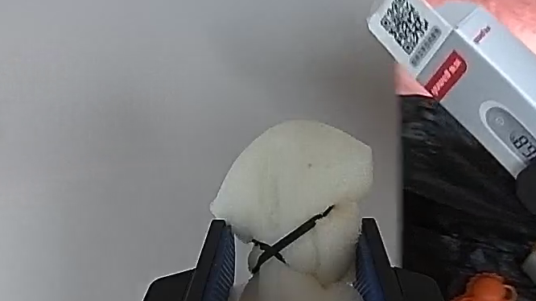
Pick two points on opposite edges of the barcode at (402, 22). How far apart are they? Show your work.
True size ≈ 1.6 cm
Edge pixels: (388, 8), (423, 44)
Size in the image = √((423 − 388)² + (44 − 8)²) = 50 px
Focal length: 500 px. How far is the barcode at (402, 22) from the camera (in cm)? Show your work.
Depth = focal length × true size / size in the image = 500 × 1.6 / 50 = 16.0 cm
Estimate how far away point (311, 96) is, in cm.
28.0
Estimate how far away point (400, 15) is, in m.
0.147
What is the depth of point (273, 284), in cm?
10.0
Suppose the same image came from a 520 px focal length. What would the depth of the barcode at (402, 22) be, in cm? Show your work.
Depth = focal length × true size / size in the image = 520 × 1.6 / 50 = 16.6 cm
